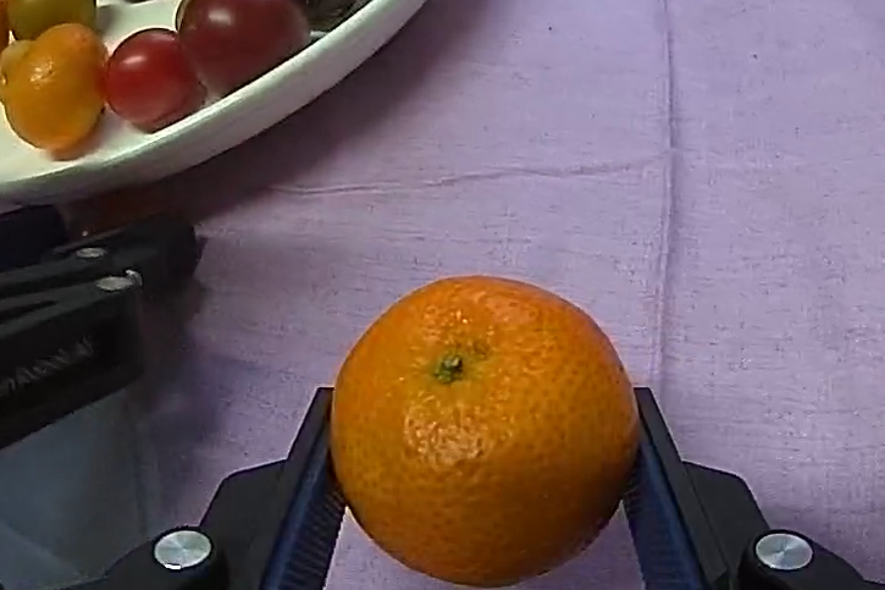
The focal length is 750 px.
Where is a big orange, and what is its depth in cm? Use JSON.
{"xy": [485, 413], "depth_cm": 9.1}
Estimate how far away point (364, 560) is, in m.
0.142
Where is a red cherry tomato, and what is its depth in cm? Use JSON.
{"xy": [241, 27], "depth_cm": 19.7}
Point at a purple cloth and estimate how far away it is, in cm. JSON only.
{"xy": [831, 44], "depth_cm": 19.6}
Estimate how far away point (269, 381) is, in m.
0.172
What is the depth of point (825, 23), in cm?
20.2
